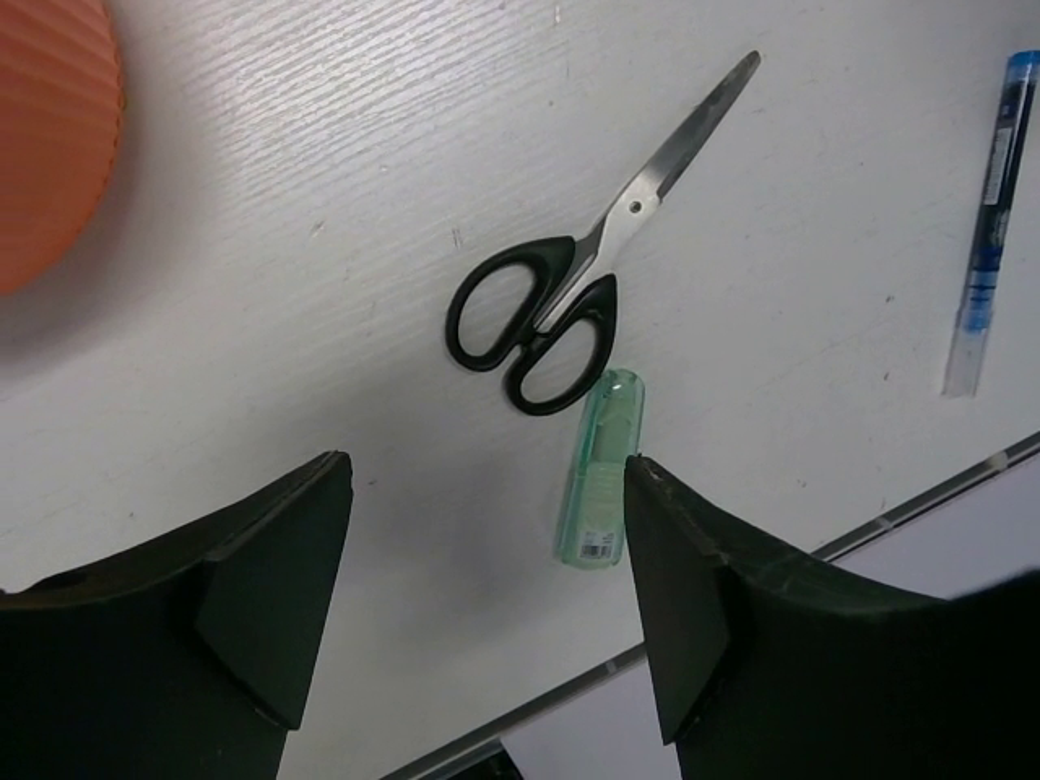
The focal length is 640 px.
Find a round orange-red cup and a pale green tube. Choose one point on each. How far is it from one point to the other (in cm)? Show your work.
Round orange-red cup: pixel (59, 57), depth ~ 14.3 cm
Pale green tube: pixel (590, 535), depth ~ 26.2 cm
Gap in the image plane ~ 19.1 cm
Depth gap = 26.2 - 14.3 = 11.9 cm
Distance = sqrt(gap in the image plane**2 + depth gap**2) = sqrt(19.1**2 + 11.9**2) = 22.5 cm
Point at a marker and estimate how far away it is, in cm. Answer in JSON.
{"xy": [992, 247], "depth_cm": 26.8}
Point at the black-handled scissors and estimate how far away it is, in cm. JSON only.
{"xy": [561, 264], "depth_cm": 23.6}
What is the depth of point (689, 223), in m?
0.25
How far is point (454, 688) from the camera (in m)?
0.28
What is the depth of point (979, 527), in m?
0.31
